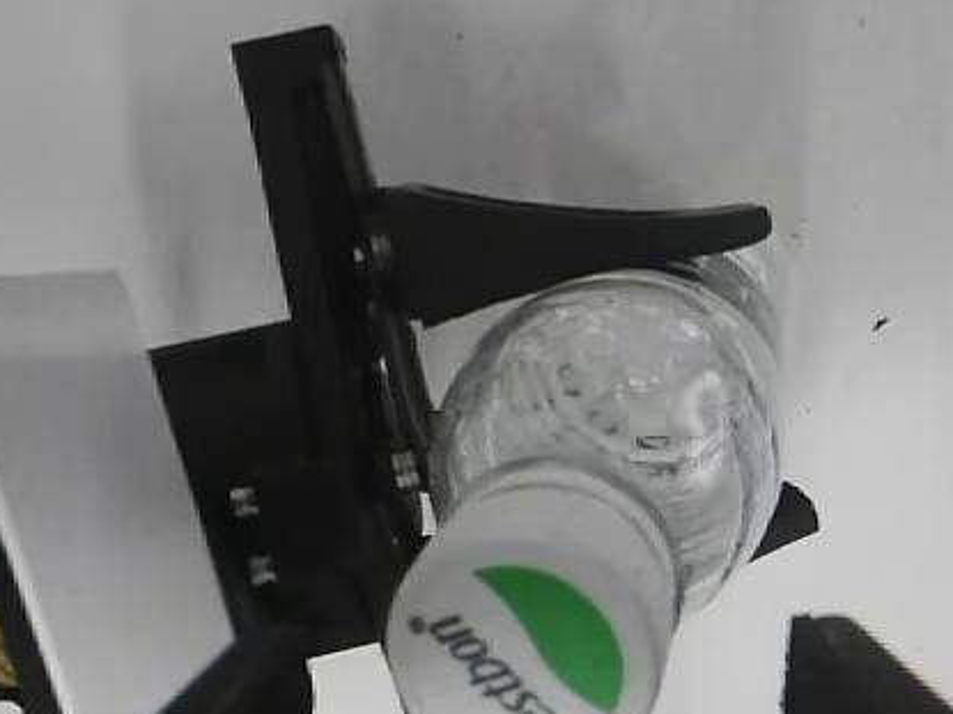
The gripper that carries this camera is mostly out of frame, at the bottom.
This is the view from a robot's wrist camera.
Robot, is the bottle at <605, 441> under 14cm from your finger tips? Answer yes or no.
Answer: yes
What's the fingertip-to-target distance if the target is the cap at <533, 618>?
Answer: Roughly 0.9cm.
